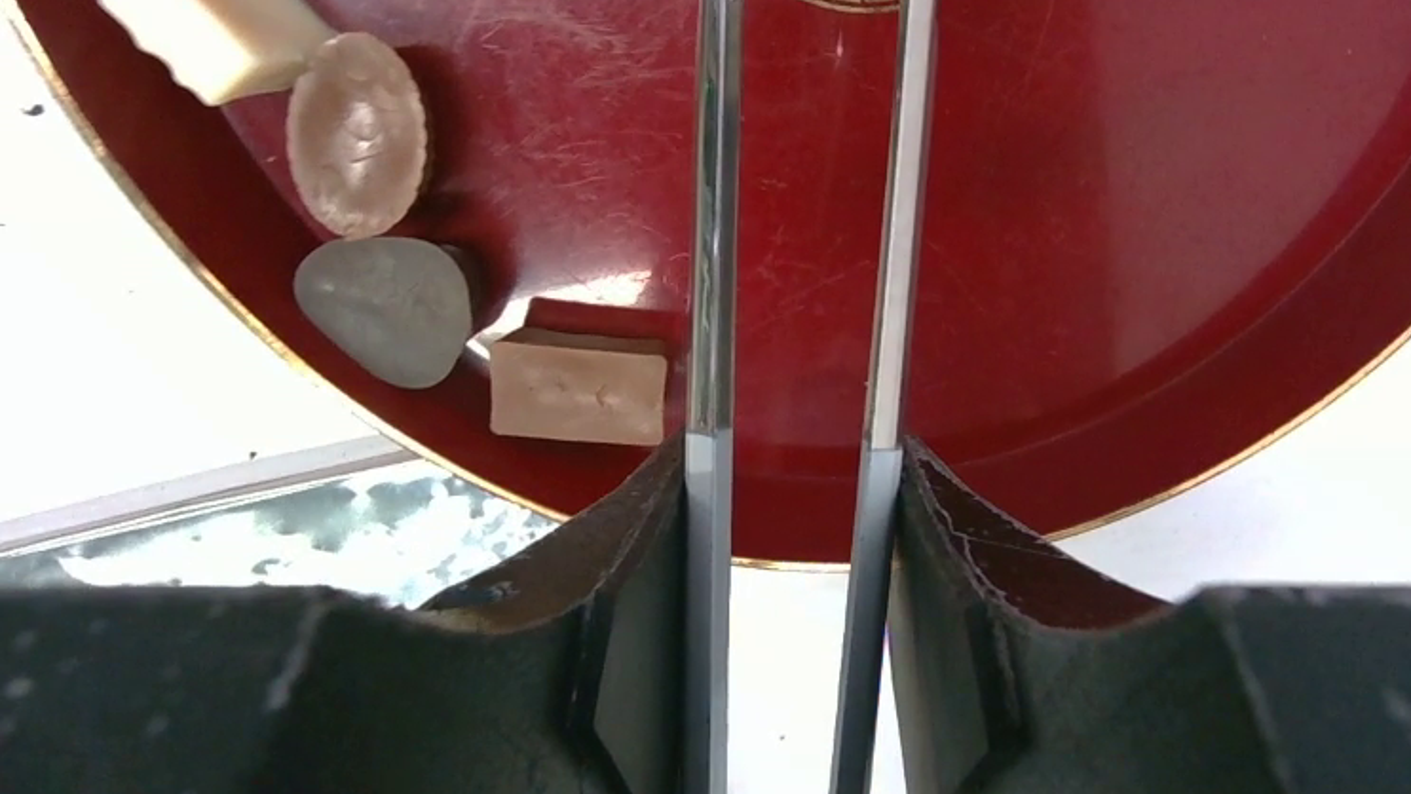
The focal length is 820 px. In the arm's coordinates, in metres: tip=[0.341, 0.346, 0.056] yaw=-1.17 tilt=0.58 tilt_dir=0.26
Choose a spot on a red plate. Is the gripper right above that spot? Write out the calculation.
Red plate: at (1277, 78)
Spot straight below the gripper: (777, 363)
Offset right in the image ≈ 0.107 m
Offset up in the image ≈ 0.063 m
Image right, in the arm's axes = (cos(yaw), sin(yaw)) = (cos(-1.17), sin(-1.17)) = (0.390, -0.921)
Image up, in the arm's axes = (-sin(yaw), cos(yaw)) = (0.921, 0.390)
Move = offset right * image right + offset up * image up = 0.107 * (0.390, -0.921) + 0.063 * (0.921, 0.390) = (0.100, -0.074) m
New position = tip + move = (0.341, 0.346) + (0.100, -0.074) = (0.441, 0.272) m
Distance to move = sqrt(0.100^2 + (-0.074)^2) = 0.124 m
Lined up (within 0.02 m)? 0.124 >= 0.02, so no
